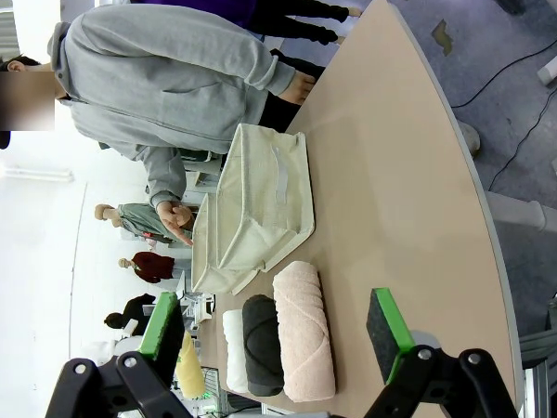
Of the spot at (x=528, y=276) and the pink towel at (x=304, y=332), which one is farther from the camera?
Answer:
the spot at (x=528, y=276)
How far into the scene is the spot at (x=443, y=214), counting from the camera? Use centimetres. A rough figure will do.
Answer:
32 centimetres
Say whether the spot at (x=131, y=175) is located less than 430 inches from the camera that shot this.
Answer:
yes
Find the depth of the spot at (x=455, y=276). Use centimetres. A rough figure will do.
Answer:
29 centimetres
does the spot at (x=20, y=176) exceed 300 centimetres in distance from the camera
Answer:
yes
